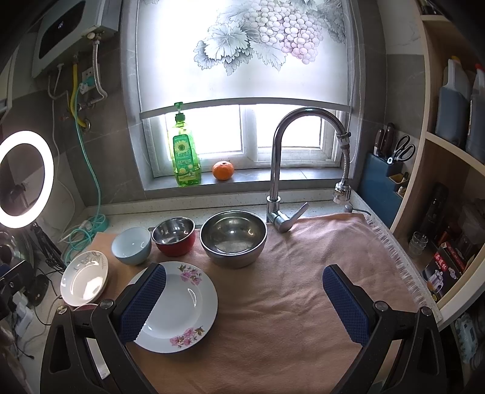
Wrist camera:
**Question:** To move the view from the tap over to the green soap bottle at pixel (185, 161), should the camera pan right or left?
**Answer:** left

**Question:** If I tell a helper to swap the green soap bottle at pixel (185, 161) with the tap, in which direction would they carry the green soap bottle at pixel (185, 161) across the image, left or right?
**Answer:** right

